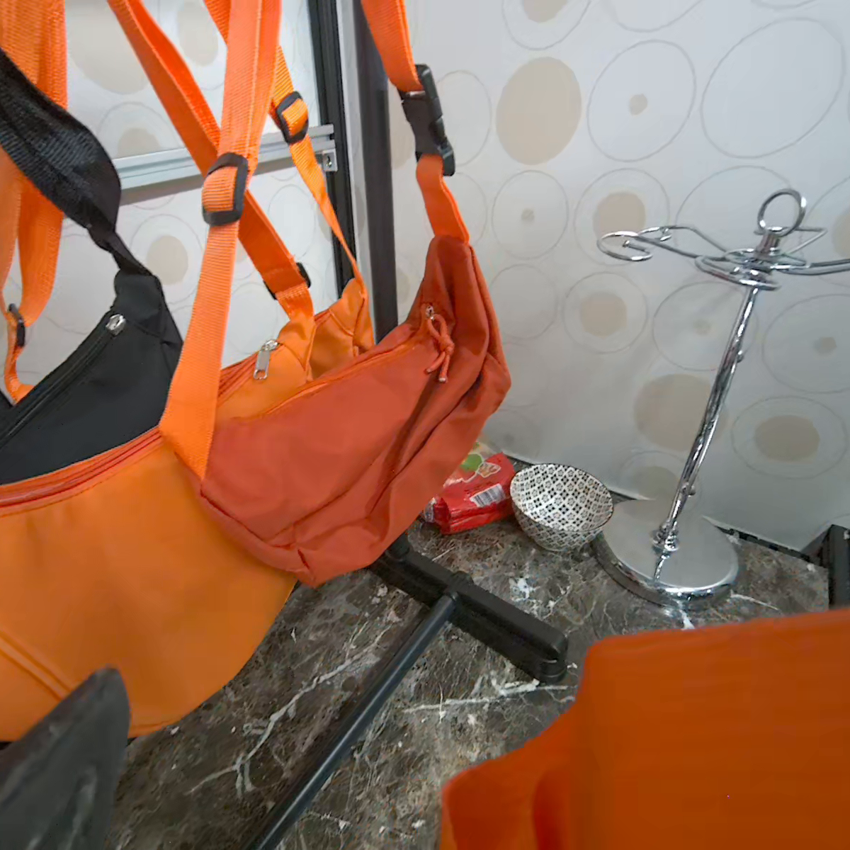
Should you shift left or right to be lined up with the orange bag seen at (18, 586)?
Left.

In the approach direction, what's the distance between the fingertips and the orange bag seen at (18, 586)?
9 cm.

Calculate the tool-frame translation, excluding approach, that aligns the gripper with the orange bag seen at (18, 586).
Left 15 cm; down 6 cm.

